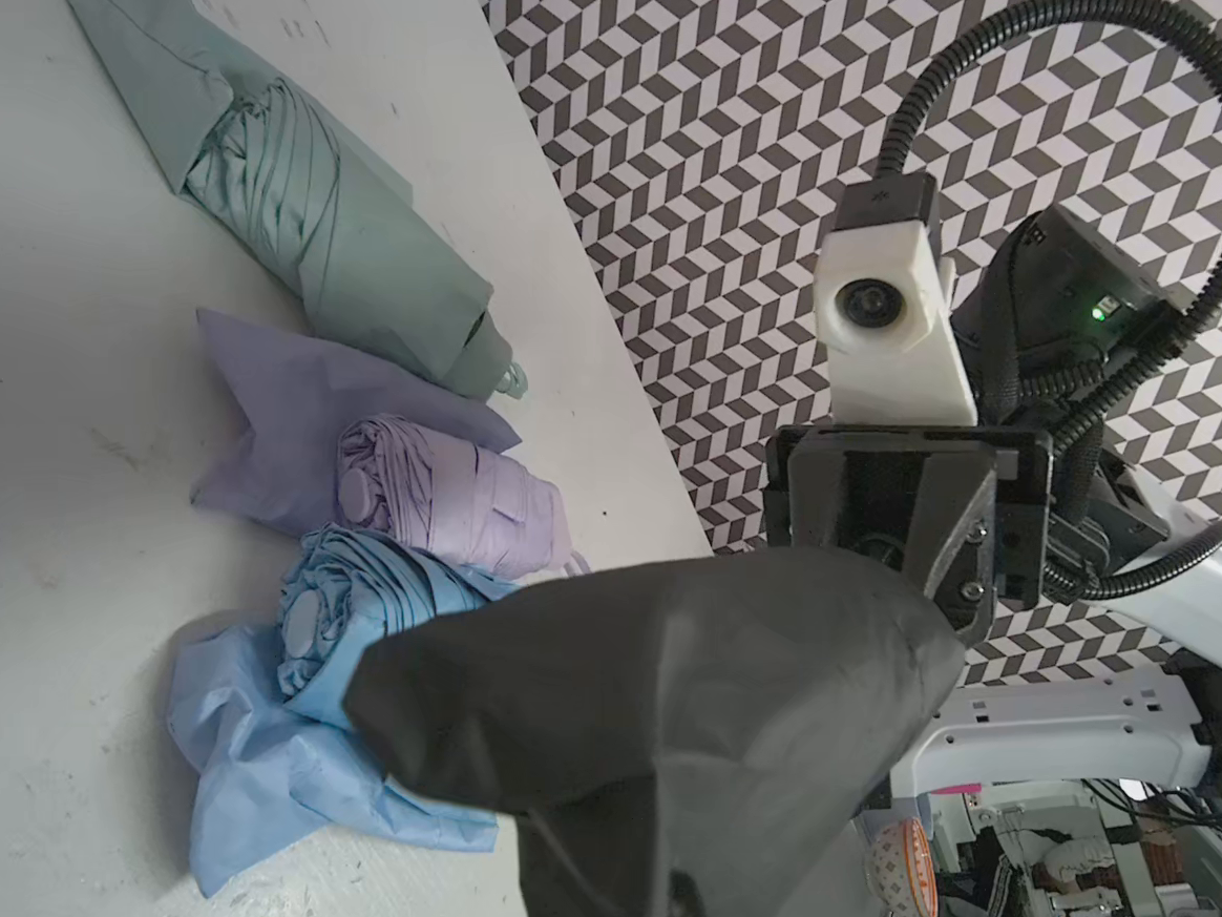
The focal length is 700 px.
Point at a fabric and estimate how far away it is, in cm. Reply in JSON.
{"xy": [250, 149], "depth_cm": 28.4}
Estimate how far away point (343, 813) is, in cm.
26.2
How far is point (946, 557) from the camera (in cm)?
22.0
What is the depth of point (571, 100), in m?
0.666
